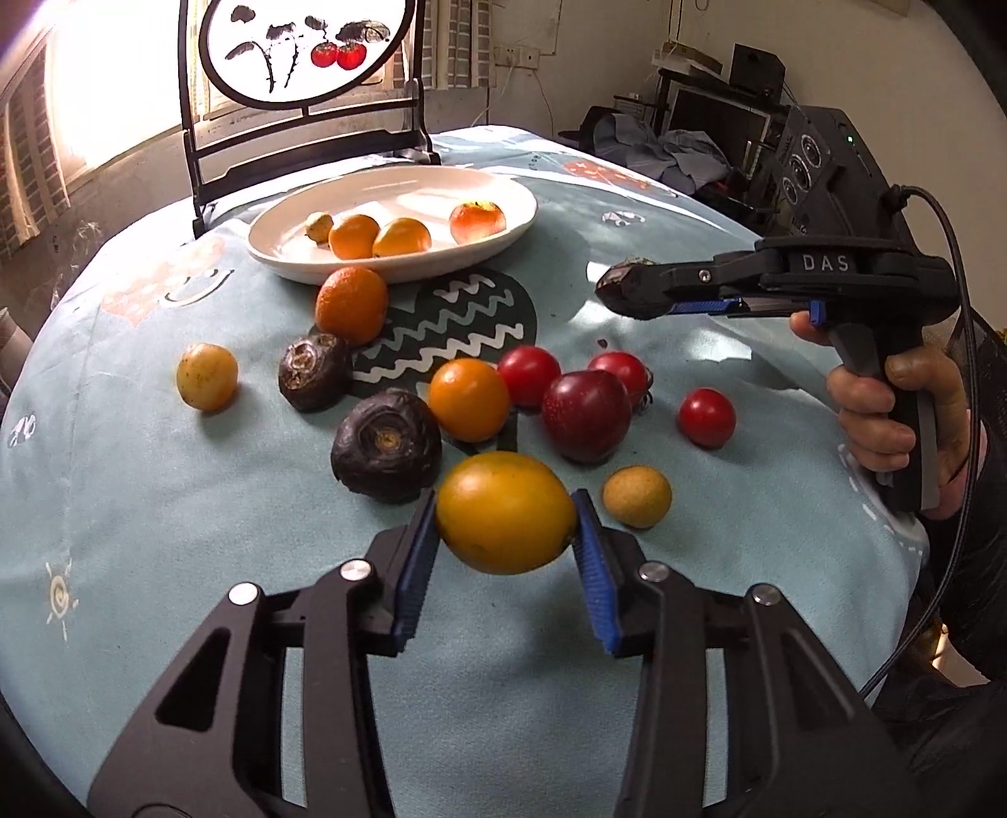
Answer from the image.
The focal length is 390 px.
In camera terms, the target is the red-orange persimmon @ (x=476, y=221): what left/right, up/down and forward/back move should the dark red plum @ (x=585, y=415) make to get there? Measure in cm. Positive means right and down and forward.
-5.2, -13.8, +11.4
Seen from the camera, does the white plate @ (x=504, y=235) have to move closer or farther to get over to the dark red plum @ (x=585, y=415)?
closer
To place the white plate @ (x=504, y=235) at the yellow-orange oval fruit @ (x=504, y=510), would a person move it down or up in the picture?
down
